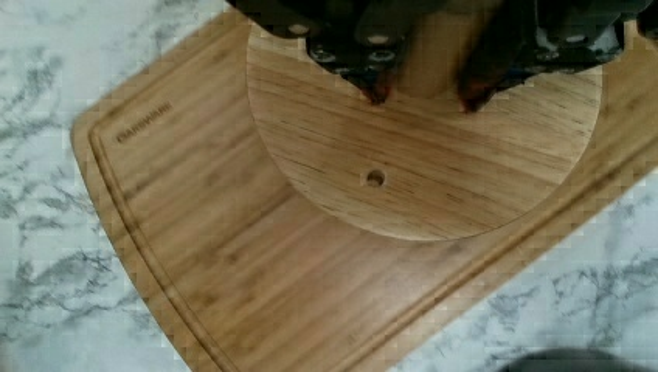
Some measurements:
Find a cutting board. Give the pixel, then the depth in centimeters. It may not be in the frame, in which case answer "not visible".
[256, 272], 34cm
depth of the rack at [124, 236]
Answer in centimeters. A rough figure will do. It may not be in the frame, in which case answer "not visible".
not visible
